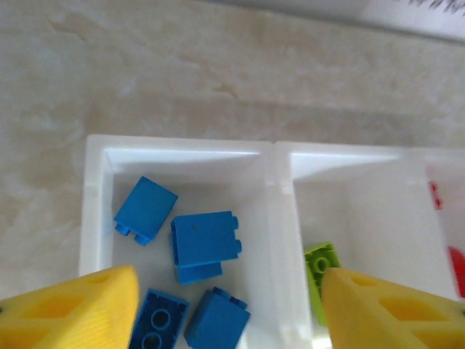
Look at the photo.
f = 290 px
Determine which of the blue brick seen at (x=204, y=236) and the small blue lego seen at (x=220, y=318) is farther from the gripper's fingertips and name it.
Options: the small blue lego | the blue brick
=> the small blue lego
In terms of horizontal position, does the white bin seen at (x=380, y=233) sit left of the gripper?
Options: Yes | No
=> No
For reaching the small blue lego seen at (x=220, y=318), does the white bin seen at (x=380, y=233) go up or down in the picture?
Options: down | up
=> down
